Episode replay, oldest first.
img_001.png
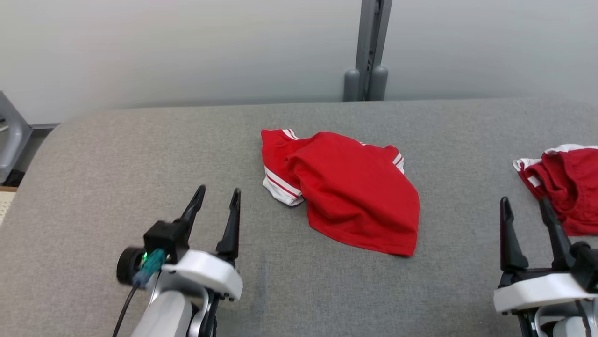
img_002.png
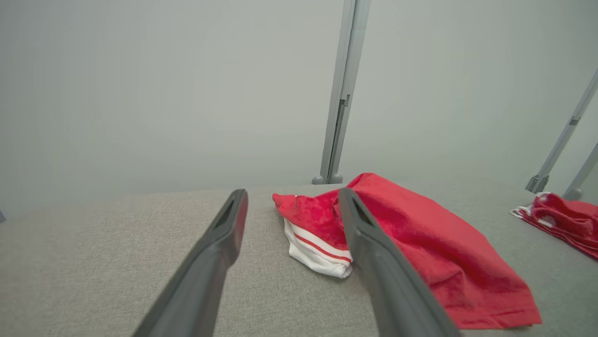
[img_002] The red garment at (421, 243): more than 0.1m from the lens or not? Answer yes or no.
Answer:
yes
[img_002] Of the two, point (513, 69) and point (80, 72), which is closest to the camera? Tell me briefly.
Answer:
Point (80, 72), by the look of it.
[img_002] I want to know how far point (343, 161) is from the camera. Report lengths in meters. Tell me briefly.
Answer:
Roughly 0.785m from the viewpoint.
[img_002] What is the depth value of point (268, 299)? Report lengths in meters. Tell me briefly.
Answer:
I'd say 0.225m.
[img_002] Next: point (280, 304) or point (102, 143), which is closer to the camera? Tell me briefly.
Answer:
I'd say point (280, 304).
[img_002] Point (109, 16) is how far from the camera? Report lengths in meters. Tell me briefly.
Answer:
It's roughly 0.469m from the lens.
